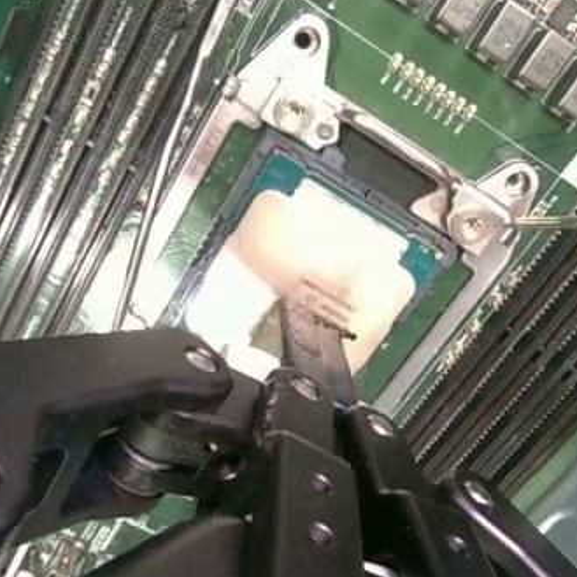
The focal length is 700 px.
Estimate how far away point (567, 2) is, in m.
0.139
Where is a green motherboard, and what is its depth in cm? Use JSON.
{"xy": [495, 79], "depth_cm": 14.7}
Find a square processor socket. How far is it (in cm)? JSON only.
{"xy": [306, 246], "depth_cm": 15.6}
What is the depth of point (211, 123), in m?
0.152
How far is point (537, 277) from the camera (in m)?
0.166
